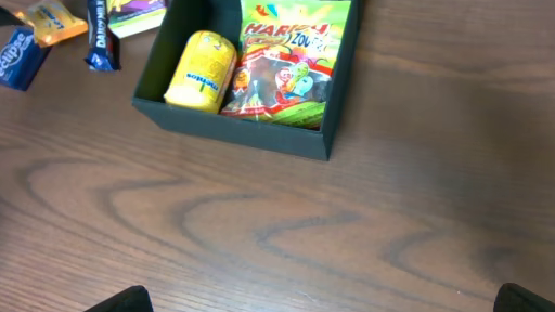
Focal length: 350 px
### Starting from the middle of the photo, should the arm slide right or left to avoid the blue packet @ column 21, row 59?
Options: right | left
right

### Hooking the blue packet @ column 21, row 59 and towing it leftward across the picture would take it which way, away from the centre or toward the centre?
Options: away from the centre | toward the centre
away from the centre

